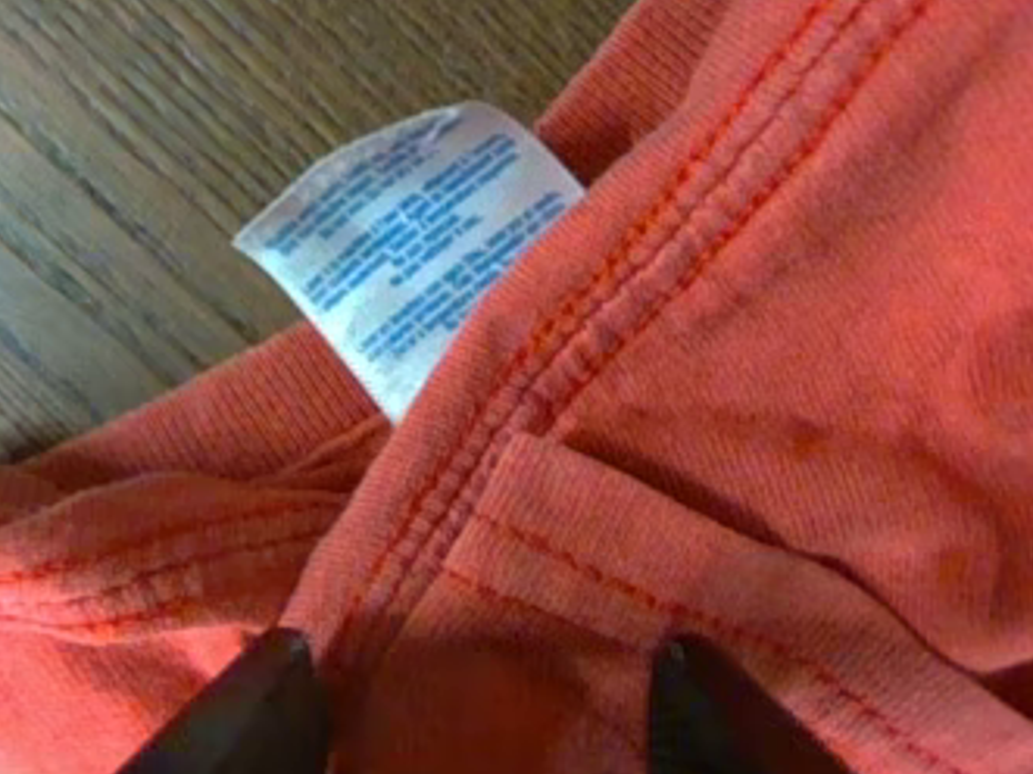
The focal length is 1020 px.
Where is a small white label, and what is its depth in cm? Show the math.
Position in the image: (404, 223)
Edge pixels: (317, 327), (531, 136)
Apparent size = sqrt((531 - 317)**2 + (327 - 136)**2) = 287 px
Actual size ~ 3.2 cm
Depth = focal length * actual size / apparent size = 1020 * 3.2 / 287 = 11.4 cm
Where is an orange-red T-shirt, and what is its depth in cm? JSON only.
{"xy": [959, 397], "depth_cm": 9.1}
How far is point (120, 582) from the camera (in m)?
0.10
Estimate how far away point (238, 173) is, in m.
0.12
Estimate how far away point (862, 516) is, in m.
0.09
